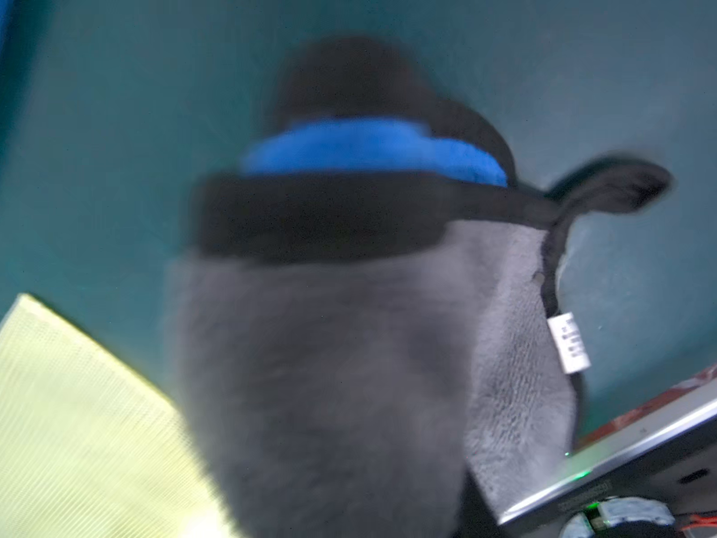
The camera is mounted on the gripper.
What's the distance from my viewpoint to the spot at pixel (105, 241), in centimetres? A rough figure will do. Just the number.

16

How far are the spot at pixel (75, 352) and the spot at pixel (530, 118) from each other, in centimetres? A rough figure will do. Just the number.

27

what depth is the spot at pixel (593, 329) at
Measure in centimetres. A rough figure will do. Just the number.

14

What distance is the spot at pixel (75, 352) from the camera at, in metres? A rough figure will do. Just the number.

0.19

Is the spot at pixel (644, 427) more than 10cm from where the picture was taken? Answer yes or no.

Yes

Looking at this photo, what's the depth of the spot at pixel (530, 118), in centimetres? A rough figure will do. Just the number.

11

